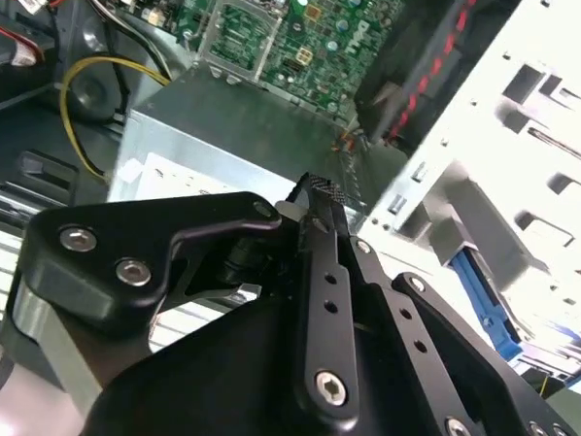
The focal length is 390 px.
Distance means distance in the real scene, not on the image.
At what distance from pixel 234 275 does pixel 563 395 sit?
2.215 metres

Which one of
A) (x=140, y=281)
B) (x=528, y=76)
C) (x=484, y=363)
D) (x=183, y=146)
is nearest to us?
(x=140, y=281)

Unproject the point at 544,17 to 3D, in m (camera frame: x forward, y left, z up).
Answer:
(0.154, -0.103, 0.081)

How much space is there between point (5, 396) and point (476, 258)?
48.3 cm

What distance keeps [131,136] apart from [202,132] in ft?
0.124

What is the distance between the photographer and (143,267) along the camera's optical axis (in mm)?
75

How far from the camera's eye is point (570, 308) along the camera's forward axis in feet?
1.529

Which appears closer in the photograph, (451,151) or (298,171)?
(451,151)

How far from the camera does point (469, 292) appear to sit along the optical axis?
34.0 centimetres

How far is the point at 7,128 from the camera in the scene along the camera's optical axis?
0.941 feet

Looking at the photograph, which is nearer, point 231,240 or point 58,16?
point 231,240

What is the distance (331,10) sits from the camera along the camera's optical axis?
11.62 inches

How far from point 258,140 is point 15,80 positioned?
0.191 metres

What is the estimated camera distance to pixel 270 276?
0.117 meters

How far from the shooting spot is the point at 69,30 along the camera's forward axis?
31.2 cm

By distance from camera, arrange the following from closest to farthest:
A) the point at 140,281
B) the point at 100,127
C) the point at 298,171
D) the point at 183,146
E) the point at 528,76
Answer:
the point at 140,281
the point at 183,146
the point at 298,171
the point at 528,76
the point at 100,127

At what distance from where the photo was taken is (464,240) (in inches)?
14.42

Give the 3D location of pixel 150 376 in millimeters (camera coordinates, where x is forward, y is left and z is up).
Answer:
(62, 23, -26)

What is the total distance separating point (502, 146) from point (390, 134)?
215mm

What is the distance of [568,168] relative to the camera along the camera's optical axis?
362mm

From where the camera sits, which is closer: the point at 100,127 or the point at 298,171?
the point at 298,171

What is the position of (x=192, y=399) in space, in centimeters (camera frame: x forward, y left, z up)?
(6.2, 1.6, -2.9)

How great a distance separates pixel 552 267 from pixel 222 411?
0.489 meters
